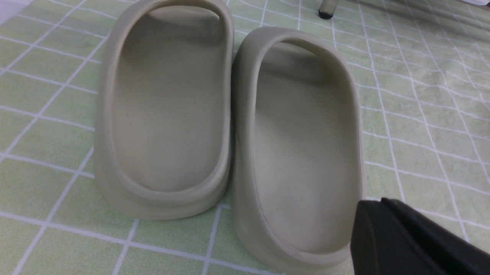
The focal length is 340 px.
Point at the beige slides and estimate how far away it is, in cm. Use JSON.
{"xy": [225, 125], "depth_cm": 23.6}
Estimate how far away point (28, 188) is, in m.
0.213
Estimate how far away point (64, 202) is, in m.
0.213
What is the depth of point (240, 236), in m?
0.214
